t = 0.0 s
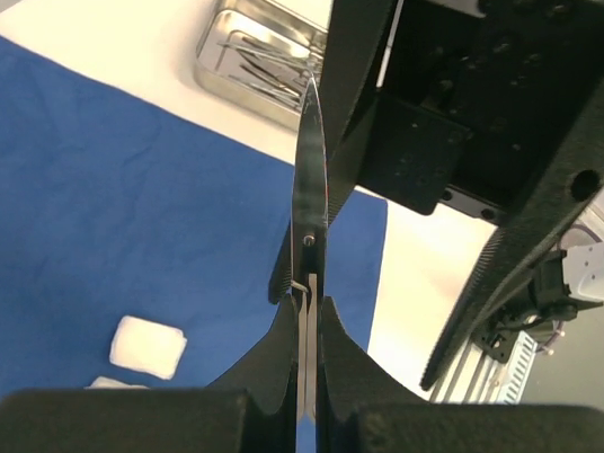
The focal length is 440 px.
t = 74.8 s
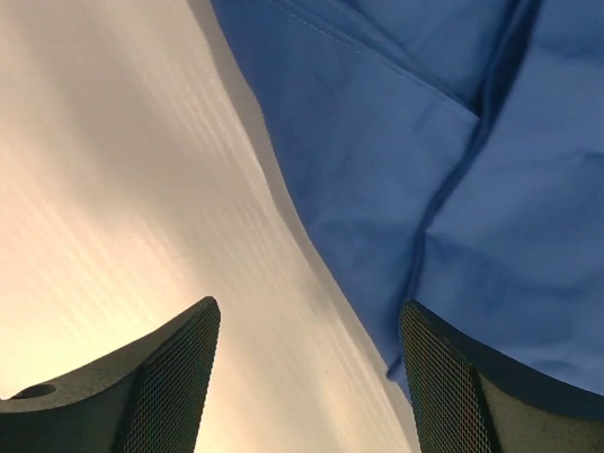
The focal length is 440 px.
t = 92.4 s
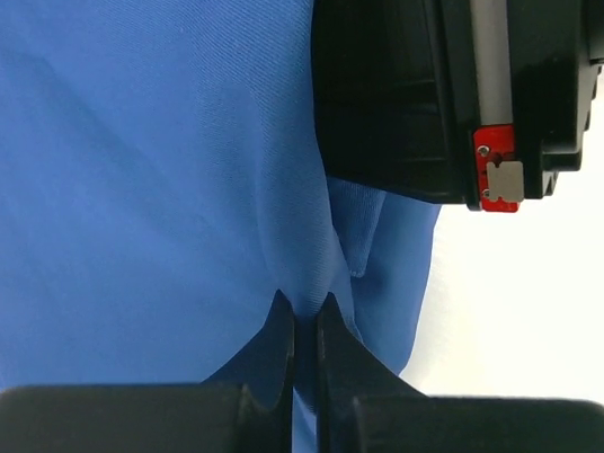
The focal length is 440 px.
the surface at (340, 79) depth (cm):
12
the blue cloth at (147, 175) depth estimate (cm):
16
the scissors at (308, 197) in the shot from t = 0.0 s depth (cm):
15
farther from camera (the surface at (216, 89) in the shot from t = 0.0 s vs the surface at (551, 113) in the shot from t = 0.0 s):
surface at (216, 89) in the shot from t = 0.0 s
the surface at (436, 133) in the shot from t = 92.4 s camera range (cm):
10
